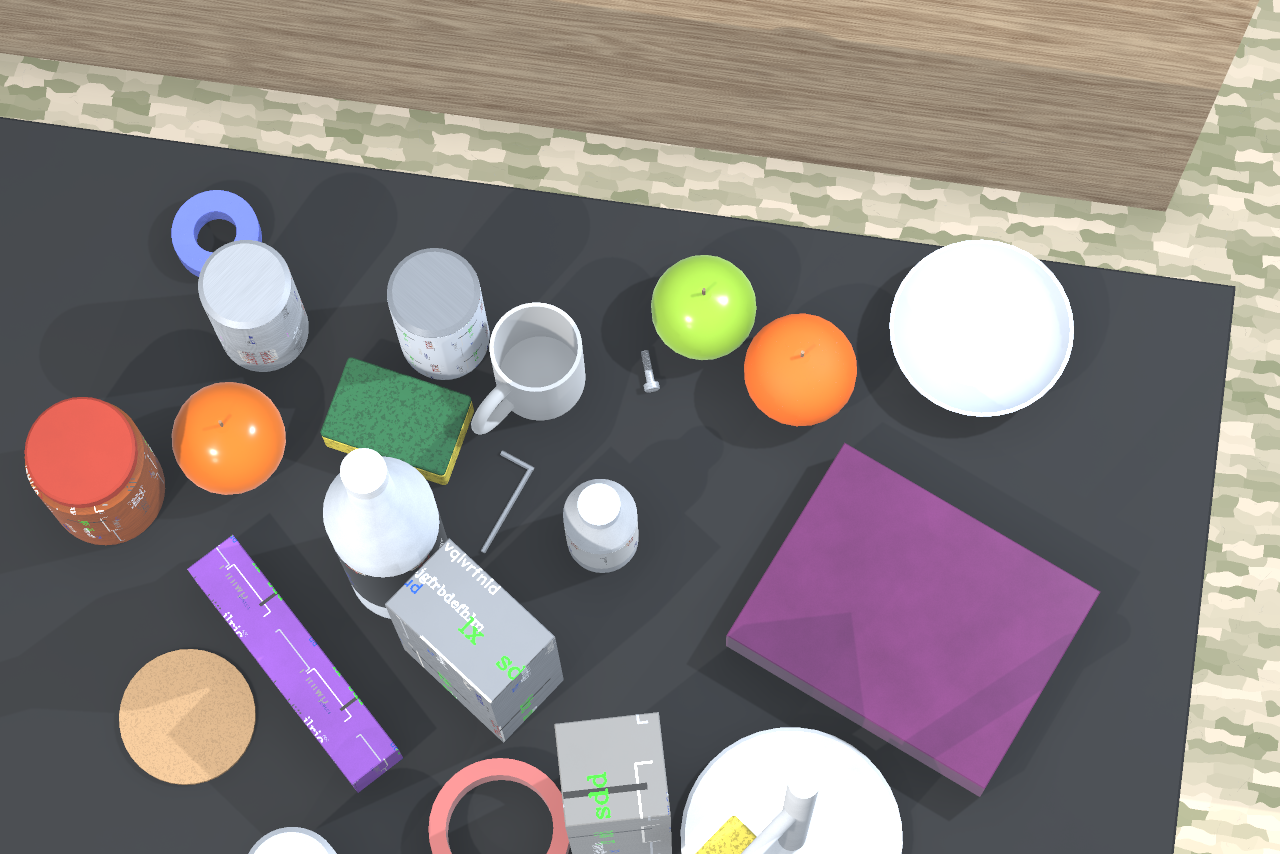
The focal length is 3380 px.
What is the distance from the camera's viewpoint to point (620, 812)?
2188 millimetres

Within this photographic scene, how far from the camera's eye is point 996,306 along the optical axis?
249.4 centimetres

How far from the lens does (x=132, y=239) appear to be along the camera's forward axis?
8.268 ft

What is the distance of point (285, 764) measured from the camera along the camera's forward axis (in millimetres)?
2421

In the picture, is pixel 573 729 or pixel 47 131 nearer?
pixel 573 729

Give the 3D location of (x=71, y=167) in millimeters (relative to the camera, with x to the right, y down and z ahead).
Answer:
(-426, -195, 2535)

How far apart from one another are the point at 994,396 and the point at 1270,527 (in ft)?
2.492

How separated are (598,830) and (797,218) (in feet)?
3.677

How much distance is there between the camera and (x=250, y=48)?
10.365 ft

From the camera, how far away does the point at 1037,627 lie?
7.864 ft

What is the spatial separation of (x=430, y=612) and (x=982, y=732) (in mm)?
406

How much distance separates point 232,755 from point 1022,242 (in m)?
1.111

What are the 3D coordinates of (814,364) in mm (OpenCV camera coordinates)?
(124, -45, 2412)

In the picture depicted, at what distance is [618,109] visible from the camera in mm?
3172

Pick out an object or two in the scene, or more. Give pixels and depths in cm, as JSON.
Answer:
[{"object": "box", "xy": [911, 619], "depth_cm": 240.0}, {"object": "can", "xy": [438, 313], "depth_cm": 237.6}]

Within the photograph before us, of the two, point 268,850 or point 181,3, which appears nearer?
point 268,850

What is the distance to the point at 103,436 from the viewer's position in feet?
7.723

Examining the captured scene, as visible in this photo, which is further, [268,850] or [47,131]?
[47,131]
